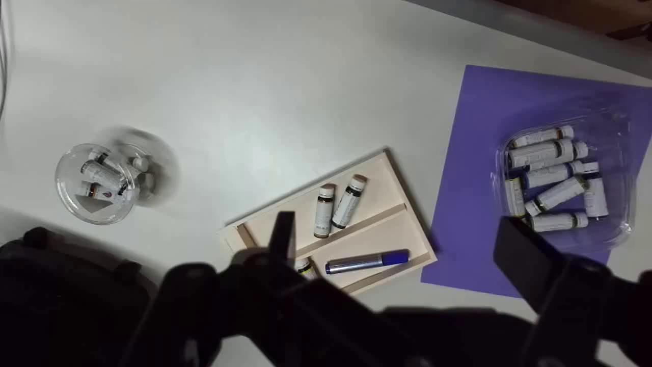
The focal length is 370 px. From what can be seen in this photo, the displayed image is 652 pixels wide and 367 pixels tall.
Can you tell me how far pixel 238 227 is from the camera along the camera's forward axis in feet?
1.889

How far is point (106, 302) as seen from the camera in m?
0.577

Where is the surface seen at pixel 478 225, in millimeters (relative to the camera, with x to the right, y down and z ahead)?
(225, 60, 557)

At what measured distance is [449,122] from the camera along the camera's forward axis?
523mm

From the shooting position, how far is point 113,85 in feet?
1.828

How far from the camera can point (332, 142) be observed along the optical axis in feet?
1.796

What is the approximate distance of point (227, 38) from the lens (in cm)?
52.4

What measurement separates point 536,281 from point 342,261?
46.3 cm

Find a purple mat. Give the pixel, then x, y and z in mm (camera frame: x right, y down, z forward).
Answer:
(458,203), at (193, 27, 552)

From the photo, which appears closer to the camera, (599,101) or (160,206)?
(599,101)

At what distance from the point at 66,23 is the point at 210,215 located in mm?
346

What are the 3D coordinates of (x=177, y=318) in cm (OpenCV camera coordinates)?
(-3.6, 3.2, 8.9)

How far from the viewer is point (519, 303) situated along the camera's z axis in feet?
1.907

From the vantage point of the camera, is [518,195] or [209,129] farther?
[209,129]

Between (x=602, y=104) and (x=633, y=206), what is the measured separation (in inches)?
6.03

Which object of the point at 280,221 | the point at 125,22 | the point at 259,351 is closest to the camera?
the point at 280,221

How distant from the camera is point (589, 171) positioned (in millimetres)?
504

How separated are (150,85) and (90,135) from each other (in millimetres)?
131
